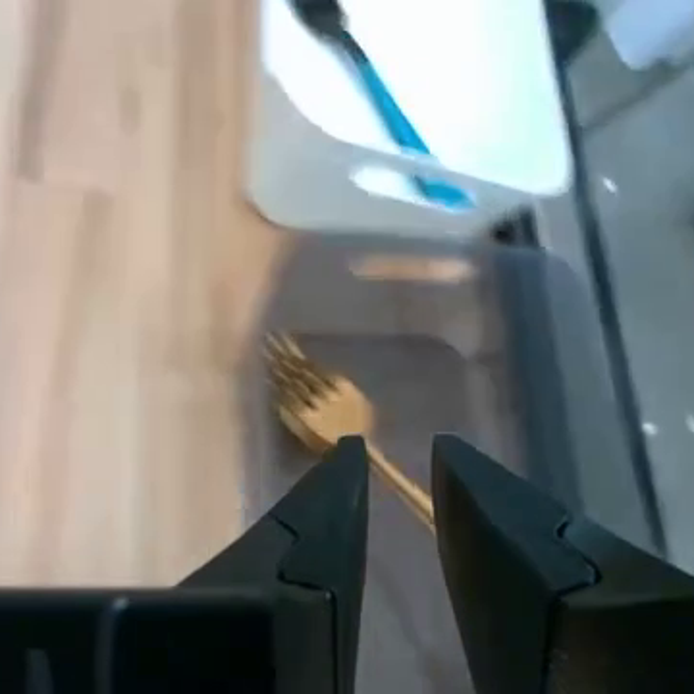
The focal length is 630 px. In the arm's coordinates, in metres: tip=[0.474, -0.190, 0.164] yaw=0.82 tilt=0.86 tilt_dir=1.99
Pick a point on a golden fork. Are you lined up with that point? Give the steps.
Golden fork: pixel (324, 407)
Going straight down, the gripper lands at: (207, 545)
Offset right in the picture ≈ 0.034 m
Offset up in the picture ≈ 0.050 m
Picture right, in the arm's axes = (cos(yaw), sin(yaw)) = (cos(0.82), sin(0.82)) = (0.682, 0.731)
Picture up, in the arm's axes = (-sin(yaw), cos(yaw)) = (-0.731, 0.682)
Move = offset right · picture right + offset up · picture up = 0.034 · (0.682, 0.731) + 0.050 · (-0.731, 0.682) = (-0.013, 0.059) m
Goal = tip + move = (0.474, -0.190) + (-0.013, 0.059) = (0.461, -0.131) m
Distance to move = √((-0.013)² + 0.059²) = 0.060 m
Lined up (within 0.02 m)? 0.060 ≥ 0.02, so no
